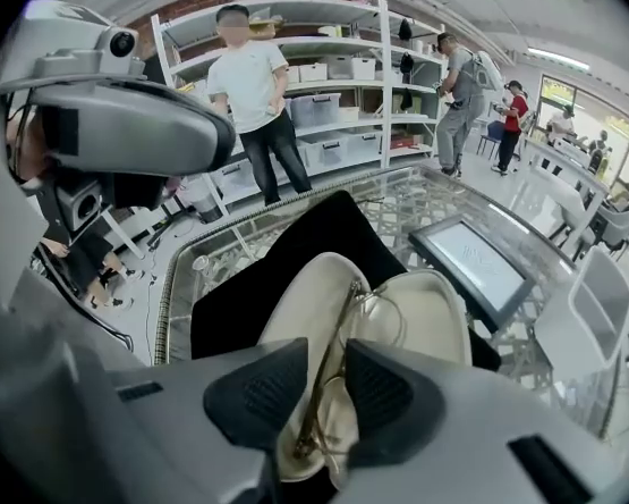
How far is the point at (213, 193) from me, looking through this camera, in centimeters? 149.3cm
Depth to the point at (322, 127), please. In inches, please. 57.6in
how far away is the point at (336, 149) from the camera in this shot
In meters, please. 1.626m
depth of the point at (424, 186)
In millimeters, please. 328mm
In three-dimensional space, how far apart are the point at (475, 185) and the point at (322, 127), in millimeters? 1963mm
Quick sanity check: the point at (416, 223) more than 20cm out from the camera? yes
